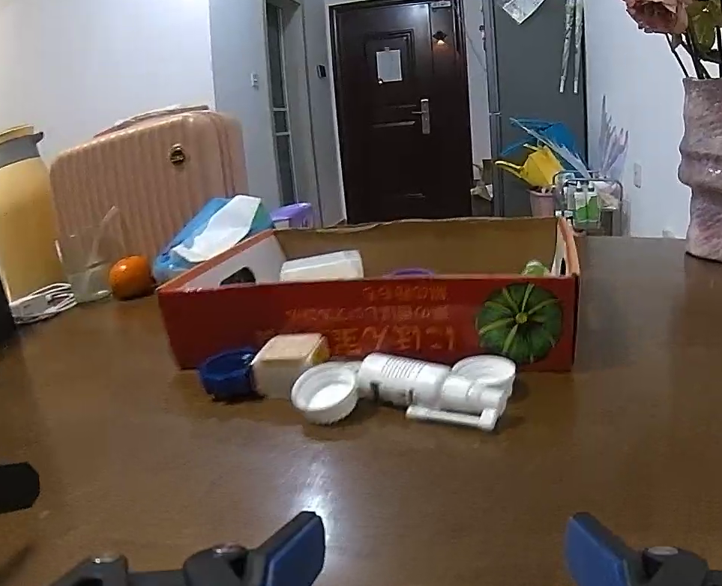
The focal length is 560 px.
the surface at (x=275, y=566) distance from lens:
9 cm
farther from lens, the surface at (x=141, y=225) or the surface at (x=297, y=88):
the surface at (x=297, y=88)
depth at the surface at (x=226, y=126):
80 cm
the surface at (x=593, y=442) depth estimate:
28 cm
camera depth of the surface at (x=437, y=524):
24 cm
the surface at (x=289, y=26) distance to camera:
413 cm
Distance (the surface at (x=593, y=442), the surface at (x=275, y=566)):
24 cm
